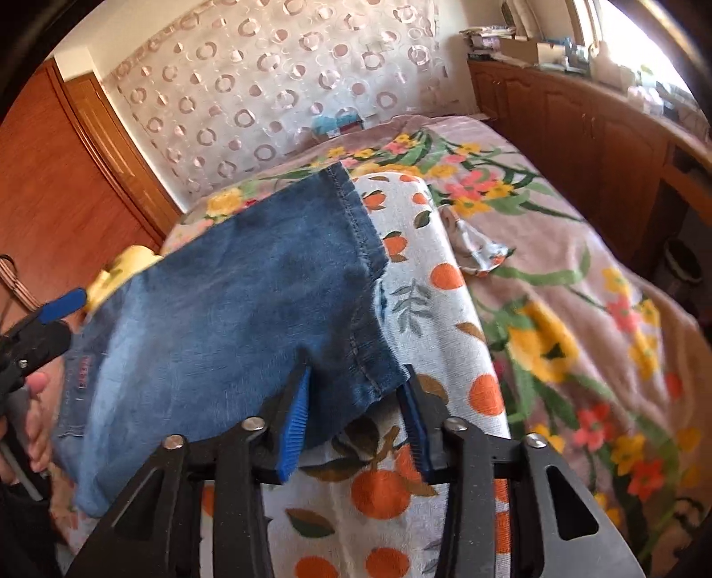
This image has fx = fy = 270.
What's the range from the camera to point column 139, row 176?
1) 0.935 meters
2) 0.584 meters
3) 1.497 meters
4) 2.395 meters
3) 1.497 meters
Checking: how far is point column 421, row 251 from my camera right now?
1) 0.180 meters
2) 0.128 meters
1) 0.180 meters
Check which of point column 173, row 170 and point column 549, row 237 is farther from the camera.
1) point column 173, row 170
2) point column 549, row 237
1) point column 173, row 170
Hey, which is nearer the camera, point column 140, row 223 or point column 461, row 296?
1) point column 140, row 223
2) point column 461, row 296
2) point column 461, row 296
How far is point column 225, row 258 from point column 421, row 251?
1) 0.347 meters
2) 0.167 meters
3) 0.081 meters
2) 0.167 meters
In this picture, how far from the camera is point column 225, row 258?
1) 0.106 meters
2) 0.227 meters
3) 0.023 meters
4) 0.049 meters
2) 0.227 meters
